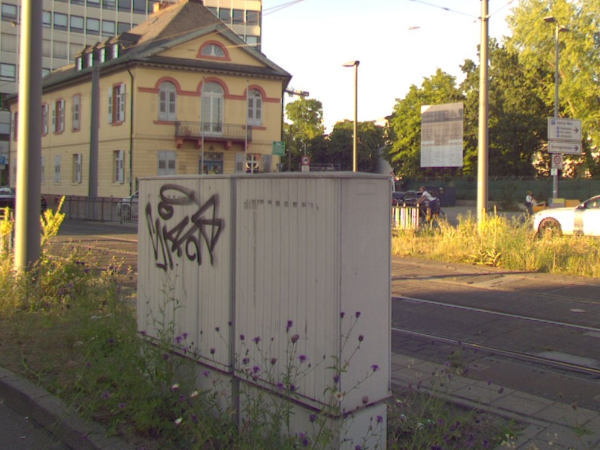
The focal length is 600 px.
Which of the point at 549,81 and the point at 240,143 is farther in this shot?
the point at 549,81

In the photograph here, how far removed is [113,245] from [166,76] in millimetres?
24300

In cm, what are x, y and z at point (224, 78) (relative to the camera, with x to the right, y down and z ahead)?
(-486, -921, 3876)

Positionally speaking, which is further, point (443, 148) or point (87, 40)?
point (87, 40)

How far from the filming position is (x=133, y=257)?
12907mm

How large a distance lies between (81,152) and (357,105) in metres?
32.5

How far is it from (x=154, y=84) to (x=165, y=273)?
2909cm

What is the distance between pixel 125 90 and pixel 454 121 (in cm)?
3176

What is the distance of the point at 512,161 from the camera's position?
5862 cm

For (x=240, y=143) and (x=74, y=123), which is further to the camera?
(x=74, y=123)

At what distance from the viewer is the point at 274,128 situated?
4035cm

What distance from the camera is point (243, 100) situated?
3932 cm

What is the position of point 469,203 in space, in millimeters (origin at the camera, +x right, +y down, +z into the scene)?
(14702, -1820, 51266)

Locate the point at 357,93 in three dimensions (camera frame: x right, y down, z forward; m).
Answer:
(1.53, -3.41, 15.71)

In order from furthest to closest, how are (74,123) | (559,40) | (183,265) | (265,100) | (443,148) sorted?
(443,148) > (559,40) > (74,123) > (265,100) > (183,265)

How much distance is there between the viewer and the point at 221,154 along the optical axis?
3916 centimetres

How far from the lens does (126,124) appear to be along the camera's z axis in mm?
37737

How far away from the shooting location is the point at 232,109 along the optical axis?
39110mm

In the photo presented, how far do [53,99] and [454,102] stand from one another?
39.3m

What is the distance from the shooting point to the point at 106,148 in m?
40.2

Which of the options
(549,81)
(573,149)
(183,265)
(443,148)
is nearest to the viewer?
(183,265)

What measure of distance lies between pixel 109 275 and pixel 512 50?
5790cm

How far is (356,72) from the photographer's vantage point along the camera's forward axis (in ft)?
51.5
